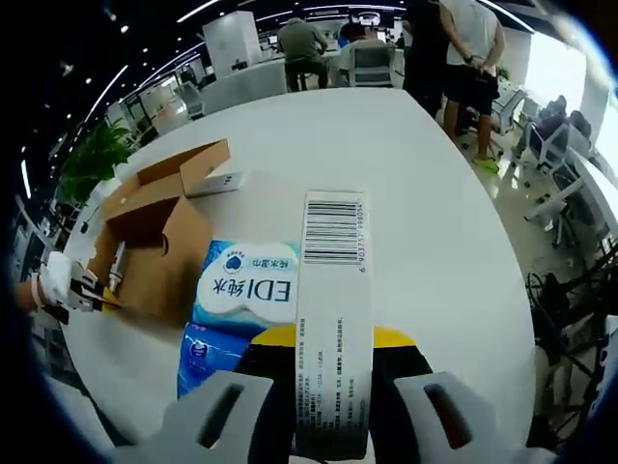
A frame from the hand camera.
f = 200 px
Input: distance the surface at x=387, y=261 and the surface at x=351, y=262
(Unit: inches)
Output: 9.2 inches
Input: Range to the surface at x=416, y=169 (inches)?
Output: 17.2 inches
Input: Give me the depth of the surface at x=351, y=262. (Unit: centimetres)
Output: 8.2 centimetres
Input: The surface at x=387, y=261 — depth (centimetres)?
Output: 29.6 centimetres
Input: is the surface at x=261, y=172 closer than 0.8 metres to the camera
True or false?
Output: true
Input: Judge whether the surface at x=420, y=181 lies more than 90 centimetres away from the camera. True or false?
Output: false
